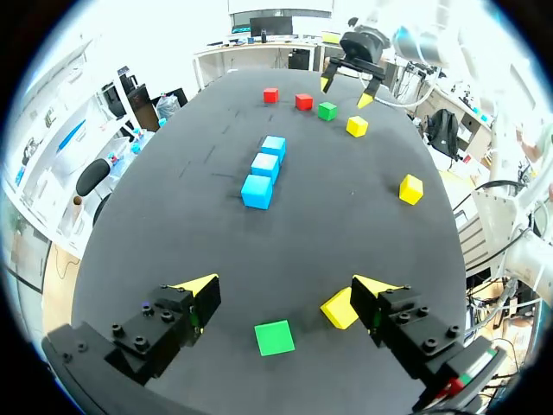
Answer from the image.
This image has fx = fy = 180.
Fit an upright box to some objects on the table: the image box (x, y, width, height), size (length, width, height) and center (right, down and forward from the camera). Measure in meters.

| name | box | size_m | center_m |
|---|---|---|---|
| blue cube | [241, 175, 31, 34] | [0.033, 0.031, 0.030] | [-0.023, -0.017, 0.230] |

